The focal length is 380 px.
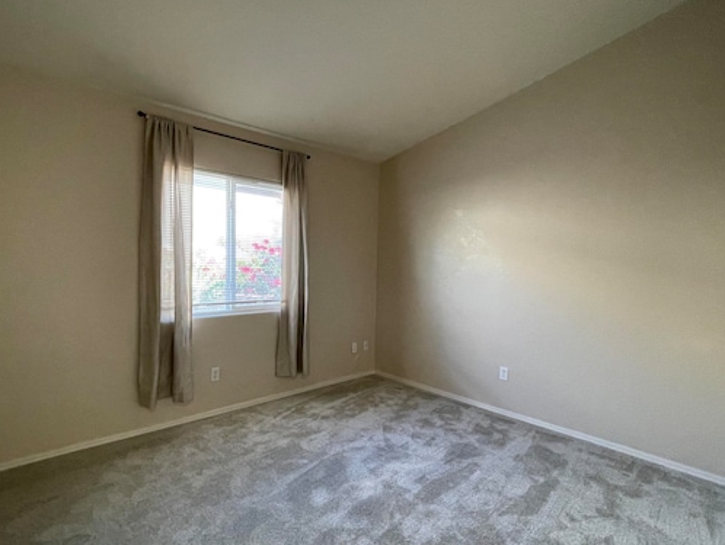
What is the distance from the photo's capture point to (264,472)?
2309mm

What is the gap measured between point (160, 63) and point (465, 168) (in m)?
2.73

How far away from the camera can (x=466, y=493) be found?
225 centimetres

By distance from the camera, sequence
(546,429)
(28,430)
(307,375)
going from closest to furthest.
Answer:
(28,430)
(546,429)
(307,375)

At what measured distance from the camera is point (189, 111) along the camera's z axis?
2941 mm

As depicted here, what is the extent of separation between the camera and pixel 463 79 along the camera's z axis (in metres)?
3.19

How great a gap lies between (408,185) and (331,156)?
0.92 m

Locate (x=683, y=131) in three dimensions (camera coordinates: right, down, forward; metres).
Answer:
(2.14, -0.94, 2.78)

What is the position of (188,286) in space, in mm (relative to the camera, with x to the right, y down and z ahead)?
(-1393, 114, 2887)

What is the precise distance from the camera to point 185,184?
9.47ft

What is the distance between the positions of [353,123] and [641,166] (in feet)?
7.44

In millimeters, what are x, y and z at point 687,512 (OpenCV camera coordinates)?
(1797, 1344, 2245)

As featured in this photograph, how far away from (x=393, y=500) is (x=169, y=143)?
2.87 meters

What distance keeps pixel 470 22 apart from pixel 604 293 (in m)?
2.17

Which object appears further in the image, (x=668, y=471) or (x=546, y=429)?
(x=546, y=429)

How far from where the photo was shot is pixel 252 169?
339 centimetres

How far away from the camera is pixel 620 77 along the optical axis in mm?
3021

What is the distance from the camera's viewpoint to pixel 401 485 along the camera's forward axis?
7.47 feet

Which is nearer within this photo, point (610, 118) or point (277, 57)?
point (277, 57)

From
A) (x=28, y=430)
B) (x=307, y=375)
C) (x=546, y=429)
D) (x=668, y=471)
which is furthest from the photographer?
(x=307, y=375)

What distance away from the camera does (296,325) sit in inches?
144

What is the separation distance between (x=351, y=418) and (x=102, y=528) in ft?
6.30

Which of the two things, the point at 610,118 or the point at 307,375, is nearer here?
the point at 610,118
